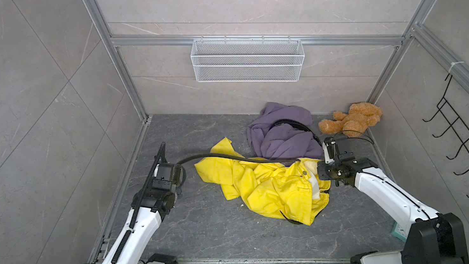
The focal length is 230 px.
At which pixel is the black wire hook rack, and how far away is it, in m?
(447, 113), 0.786 m
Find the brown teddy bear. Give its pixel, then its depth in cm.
(360, 116), 110.9 cm
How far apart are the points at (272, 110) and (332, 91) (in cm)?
31.0
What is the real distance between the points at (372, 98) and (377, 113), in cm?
9.0
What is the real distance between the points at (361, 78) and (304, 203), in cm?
67.3
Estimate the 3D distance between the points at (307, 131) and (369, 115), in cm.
31.4
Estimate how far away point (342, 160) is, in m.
0.677
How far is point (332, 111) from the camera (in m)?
1.238
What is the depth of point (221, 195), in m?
0.942
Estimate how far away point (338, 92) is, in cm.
116.0
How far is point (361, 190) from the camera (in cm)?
59.6
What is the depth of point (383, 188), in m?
0.531
